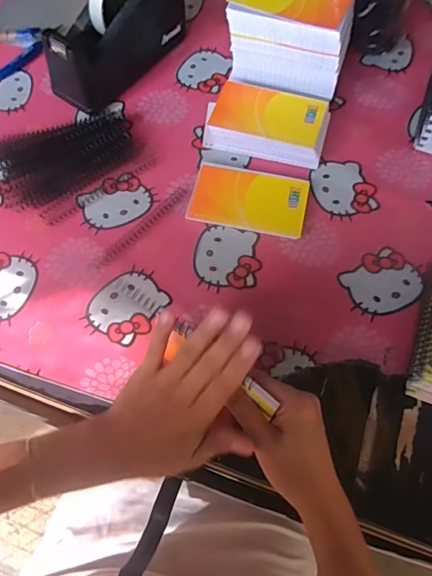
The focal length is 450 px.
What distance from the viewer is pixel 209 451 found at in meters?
0.369

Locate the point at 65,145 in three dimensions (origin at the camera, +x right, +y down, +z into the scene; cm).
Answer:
(-18.6, -17.5, 55.8)

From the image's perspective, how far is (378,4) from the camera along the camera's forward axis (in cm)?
60.0

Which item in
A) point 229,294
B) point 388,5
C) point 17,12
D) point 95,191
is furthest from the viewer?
point 17,12

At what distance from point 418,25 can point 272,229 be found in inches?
17.11

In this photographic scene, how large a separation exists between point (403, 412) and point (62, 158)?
0.477 metres

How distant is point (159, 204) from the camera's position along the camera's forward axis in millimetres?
544

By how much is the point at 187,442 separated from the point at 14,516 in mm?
1082

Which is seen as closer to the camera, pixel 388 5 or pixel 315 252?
pixel 315 252

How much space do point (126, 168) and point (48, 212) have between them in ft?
0.363

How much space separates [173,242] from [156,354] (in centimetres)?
17.8

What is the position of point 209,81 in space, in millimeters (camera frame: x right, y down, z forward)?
(-9, -288, 647)

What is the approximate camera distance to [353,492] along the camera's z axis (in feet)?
1.340

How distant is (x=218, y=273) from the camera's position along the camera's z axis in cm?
50.3

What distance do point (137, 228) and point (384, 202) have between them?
0.964 ft

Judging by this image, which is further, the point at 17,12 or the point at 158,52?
the point at 17,12

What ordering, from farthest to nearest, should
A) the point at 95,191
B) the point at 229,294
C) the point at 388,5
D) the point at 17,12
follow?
the point at 17,12
the point at 388,5
the point at 95,191
the point at 229,294

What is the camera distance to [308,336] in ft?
1.545

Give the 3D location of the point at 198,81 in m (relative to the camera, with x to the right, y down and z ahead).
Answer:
(-0.025, -0.289, 0.648)

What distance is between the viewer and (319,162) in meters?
0.574

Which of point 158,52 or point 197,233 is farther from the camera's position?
point 158,52

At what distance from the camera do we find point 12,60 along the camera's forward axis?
2.152 ft

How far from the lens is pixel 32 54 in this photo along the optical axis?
0.659 metres
